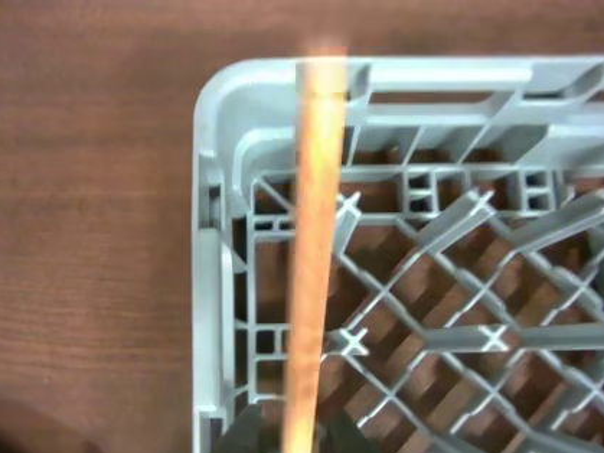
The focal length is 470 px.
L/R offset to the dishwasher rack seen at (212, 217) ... 3 cm to the left
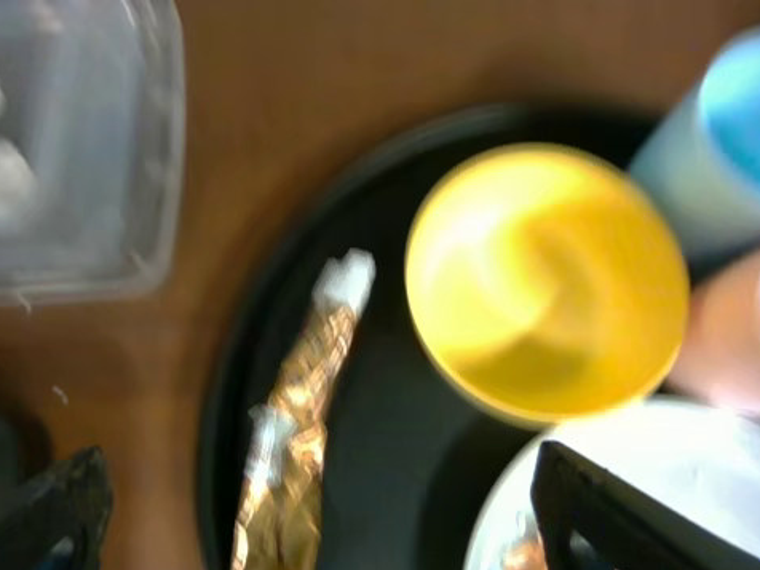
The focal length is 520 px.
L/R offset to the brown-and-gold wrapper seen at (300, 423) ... 1 cm to the left
